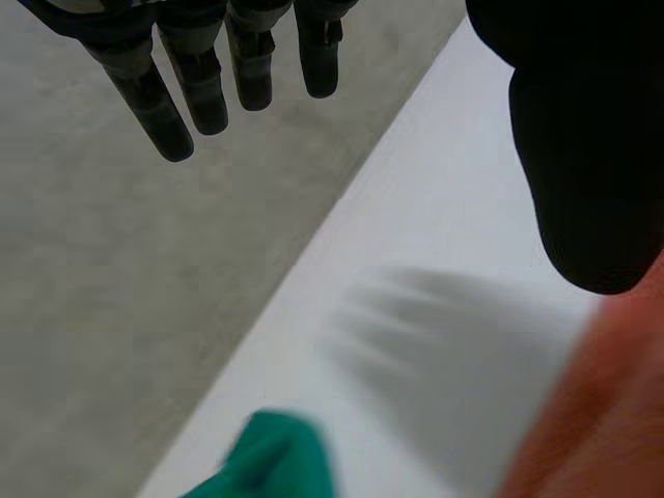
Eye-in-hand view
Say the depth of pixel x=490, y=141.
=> 32.6 cm
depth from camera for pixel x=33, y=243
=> 40.4 cm
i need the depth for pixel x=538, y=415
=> 16.5 cm
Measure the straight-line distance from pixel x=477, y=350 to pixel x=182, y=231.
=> 36.1 cm
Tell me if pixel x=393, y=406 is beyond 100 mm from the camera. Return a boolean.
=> true
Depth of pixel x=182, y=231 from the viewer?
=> 46.3 cm
